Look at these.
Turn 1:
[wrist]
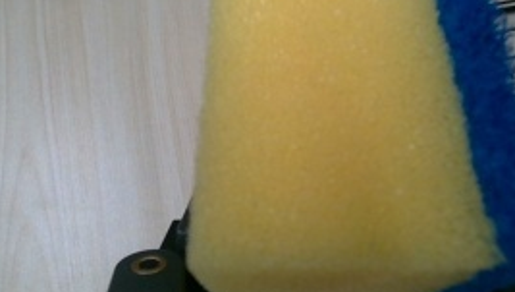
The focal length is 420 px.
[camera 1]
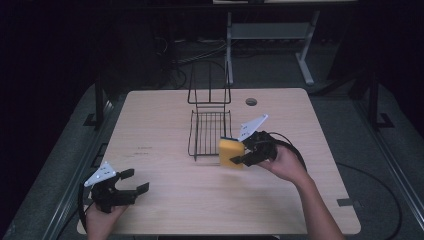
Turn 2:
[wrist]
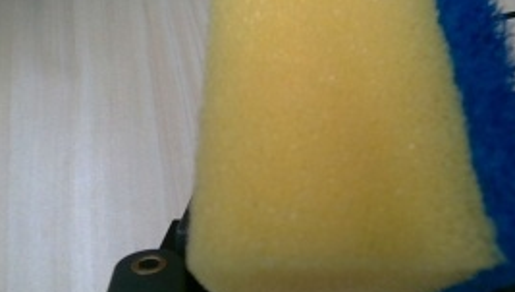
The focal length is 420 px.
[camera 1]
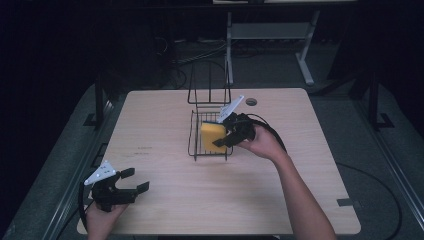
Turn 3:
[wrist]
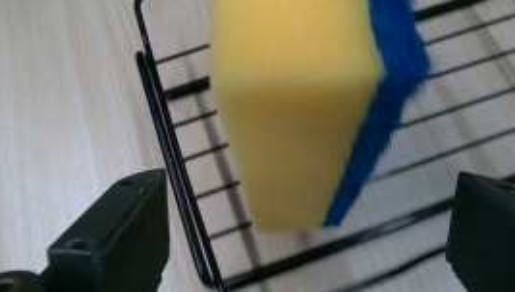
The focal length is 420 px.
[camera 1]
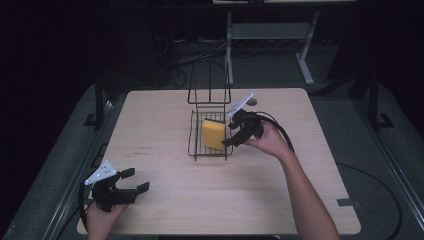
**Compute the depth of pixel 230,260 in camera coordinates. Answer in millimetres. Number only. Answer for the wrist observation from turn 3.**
193

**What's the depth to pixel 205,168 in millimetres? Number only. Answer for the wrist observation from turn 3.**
213

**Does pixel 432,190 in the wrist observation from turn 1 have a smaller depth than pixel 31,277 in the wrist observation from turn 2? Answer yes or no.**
Yes.

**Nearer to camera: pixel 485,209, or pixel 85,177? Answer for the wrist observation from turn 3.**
pixel 485,209

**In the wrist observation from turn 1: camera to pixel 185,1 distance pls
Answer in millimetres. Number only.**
278

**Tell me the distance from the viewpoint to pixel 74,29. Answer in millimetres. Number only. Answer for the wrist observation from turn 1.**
267

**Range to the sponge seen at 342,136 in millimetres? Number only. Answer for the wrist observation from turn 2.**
55

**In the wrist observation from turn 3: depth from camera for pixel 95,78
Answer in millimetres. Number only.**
239

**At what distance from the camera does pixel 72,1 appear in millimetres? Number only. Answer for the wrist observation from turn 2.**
288

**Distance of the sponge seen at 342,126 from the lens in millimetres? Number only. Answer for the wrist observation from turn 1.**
55

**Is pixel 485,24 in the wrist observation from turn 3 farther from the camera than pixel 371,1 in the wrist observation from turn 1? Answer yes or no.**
Yes.

